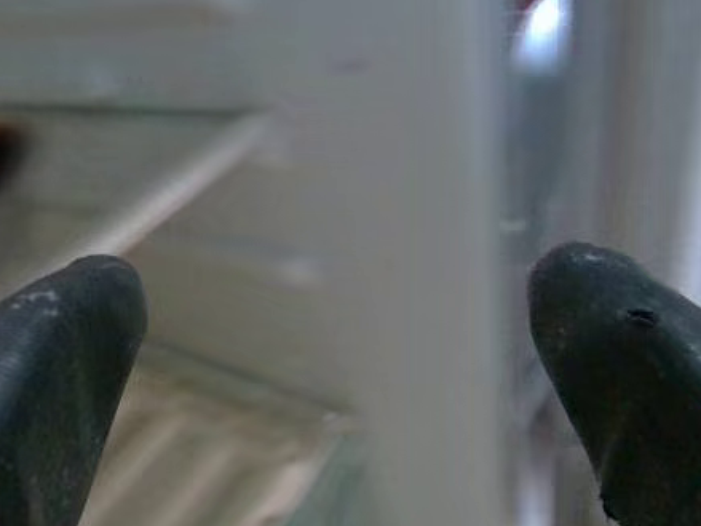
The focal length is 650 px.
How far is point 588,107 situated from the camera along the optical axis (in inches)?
7.81

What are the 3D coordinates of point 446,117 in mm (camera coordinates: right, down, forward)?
(32, -49, 221)

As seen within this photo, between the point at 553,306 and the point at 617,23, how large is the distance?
4.71 inches

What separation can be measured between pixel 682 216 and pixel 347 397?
188mm

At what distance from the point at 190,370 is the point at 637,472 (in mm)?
301

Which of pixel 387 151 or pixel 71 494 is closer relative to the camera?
pixel 71 494

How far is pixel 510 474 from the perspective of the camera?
0.323 metres

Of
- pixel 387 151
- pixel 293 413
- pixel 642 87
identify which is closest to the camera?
pixel 642 87

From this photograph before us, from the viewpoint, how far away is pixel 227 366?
0.352 meters

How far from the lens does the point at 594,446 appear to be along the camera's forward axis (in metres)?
0.085

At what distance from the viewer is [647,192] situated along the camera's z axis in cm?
20.9

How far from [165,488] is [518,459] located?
165 mm

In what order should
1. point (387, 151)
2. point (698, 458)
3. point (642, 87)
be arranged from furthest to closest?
1. point (387, 151)
2. point (642, 87)
3. point (698, 458)

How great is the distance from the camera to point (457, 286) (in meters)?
0.264

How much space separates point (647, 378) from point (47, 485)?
0.066 meters

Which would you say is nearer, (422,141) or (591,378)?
(591,378)

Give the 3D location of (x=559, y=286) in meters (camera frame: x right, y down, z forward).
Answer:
(0.029, 0.003, 0.093)

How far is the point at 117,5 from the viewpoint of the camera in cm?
25.4

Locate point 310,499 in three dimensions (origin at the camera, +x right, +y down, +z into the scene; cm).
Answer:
(-2.1, 12.0, 33.2)

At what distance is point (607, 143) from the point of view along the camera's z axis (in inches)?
7.97

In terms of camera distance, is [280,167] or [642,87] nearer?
[642,87]

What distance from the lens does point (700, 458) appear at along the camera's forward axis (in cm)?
6.7

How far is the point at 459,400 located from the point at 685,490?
24.0 cm
